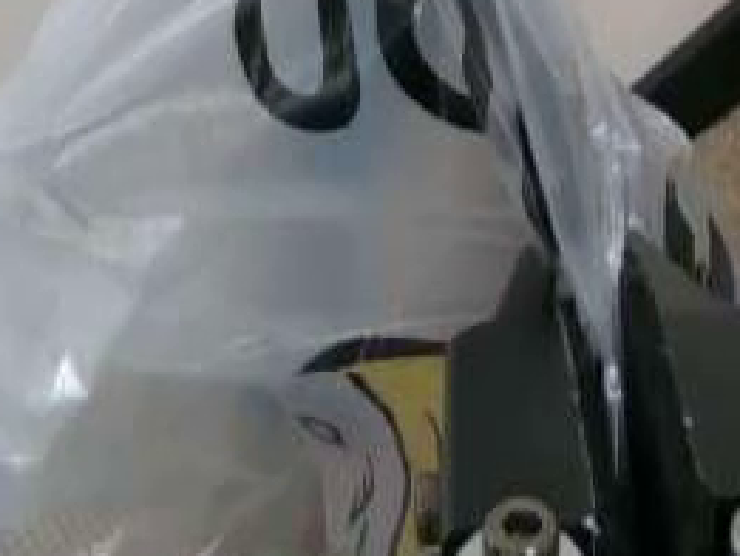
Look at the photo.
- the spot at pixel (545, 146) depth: 0.13 metres
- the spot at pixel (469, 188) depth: 0.15 metres
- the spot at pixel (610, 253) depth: 0.13 metres
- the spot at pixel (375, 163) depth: 0.16 metres
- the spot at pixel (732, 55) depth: 0.50 metres
